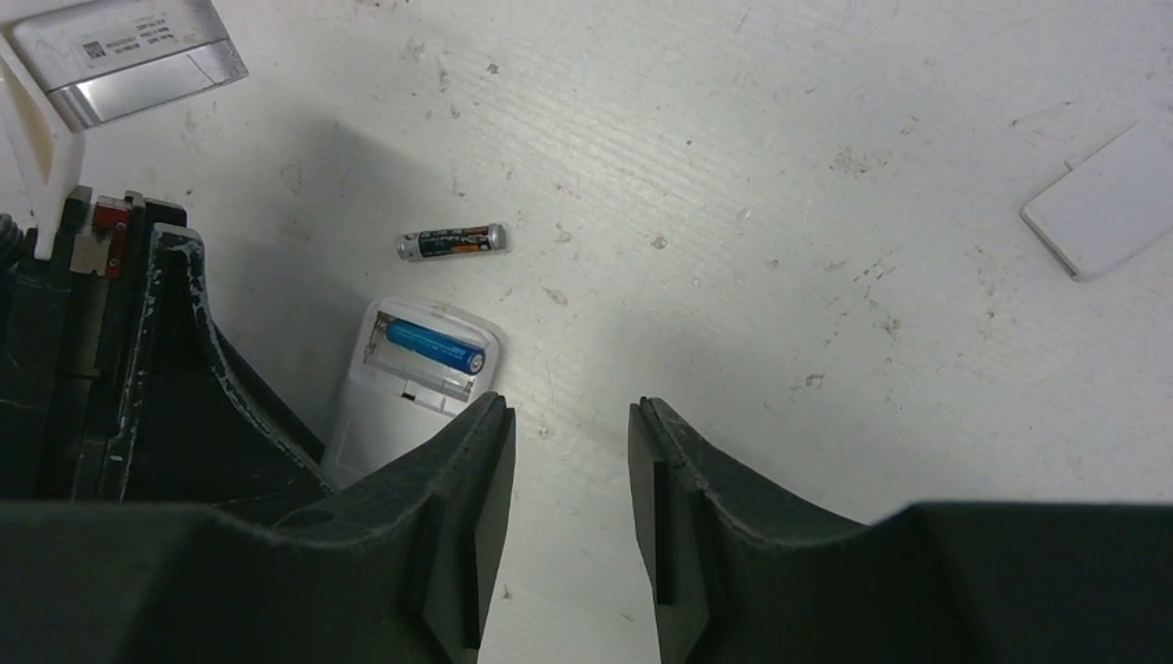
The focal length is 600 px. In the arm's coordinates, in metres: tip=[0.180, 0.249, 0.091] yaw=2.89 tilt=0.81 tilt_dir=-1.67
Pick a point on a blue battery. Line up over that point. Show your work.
Blue battery: pixel (408, 335)
Where the gripper would land: (609, 361)
Offset right in the picture ~ -0.077 m
Offset up in the picture ~ 0.010 m
Picture right, in the arm's axes = (cos(yaw), sin(yaw)) = (cos(2.89), sin(2.89)) = (-0.969, 0.249)
Picture up, in the arm's axes = (-sin(yaw), cos(yaw)) = (-0.249, -0.969)
Move = offset right * picture right + offset up * picture up = -0.077 * (-0.969, 0.249) + 0.010 * (-0.249, -0.969) = (0.072, -0.029) m
Target = tip + move = (0.180, 0.249) + (0.072, -0.029) = (0.252, 0.220) m
Distance to move = sqrt(0.072**2 + (-0.029)**2) = 0.078 m
Lined up before moving (within 0.02 m)? 0.078 >= 0.02, so no
